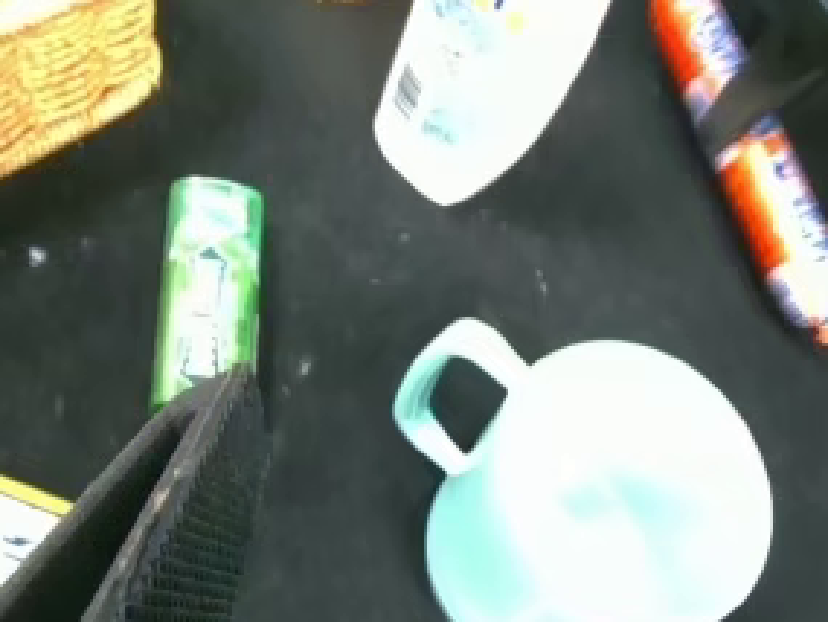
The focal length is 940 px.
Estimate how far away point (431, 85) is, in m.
0.320
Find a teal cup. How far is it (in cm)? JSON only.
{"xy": [599, 510], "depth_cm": 23.5}
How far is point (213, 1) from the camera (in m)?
0.359
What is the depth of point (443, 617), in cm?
30.0
